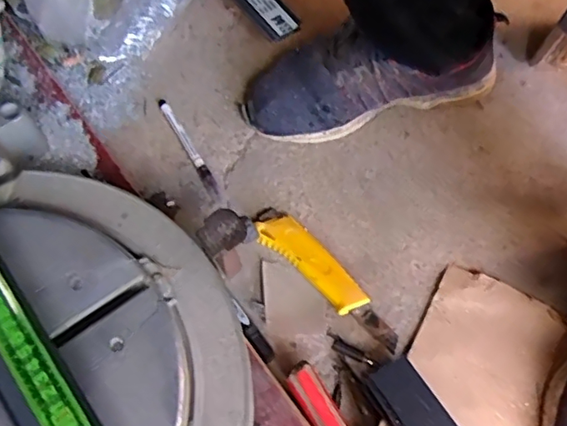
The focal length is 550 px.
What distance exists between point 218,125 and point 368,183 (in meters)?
0.175

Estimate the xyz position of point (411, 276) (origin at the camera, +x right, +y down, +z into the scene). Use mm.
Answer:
(126, 62, 539)

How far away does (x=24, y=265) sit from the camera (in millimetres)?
403

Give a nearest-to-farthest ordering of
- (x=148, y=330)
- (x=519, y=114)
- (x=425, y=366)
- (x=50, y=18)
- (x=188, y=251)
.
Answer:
(x=148, y=330), (x=188, y=251), (x=425, y=366), (x=50, y=18), (x=519, y=114)

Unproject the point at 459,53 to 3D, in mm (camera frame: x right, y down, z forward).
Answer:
(167, -151, 520)

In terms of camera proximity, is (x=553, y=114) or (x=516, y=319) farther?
(x=553, y=114)

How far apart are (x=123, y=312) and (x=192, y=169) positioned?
0.215 meters

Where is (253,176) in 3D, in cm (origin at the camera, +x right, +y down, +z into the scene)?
(-3.2, -3.8, 58.0)

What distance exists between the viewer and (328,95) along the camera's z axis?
0.573 metres

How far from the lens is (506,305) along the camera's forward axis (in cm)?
52.2

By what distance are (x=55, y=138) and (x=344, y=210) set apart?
298 mm

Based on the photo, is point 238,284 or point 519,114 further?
point 519,114

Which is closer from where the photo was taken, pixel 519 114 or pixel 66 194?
pixel 66 194

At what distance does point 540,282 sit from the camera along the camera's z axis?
54.4 centimetres

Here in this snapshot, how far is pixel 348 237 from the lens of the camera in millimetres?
555

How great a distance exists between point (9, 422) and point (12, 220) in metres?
0.149

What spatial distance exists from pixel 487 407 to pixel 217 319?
0.824ft

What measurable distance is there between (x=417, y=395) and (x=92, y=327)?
0.860 feet

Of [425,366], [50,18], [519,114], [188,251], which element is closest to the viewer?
[188,251]

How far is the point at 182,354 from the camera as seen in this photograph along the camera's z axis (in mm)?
388

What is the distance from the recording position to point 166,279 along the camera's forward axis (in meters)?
0.421

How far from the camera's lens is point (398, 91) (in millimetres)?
575

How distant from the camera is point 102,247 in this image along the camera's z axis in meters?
0.417
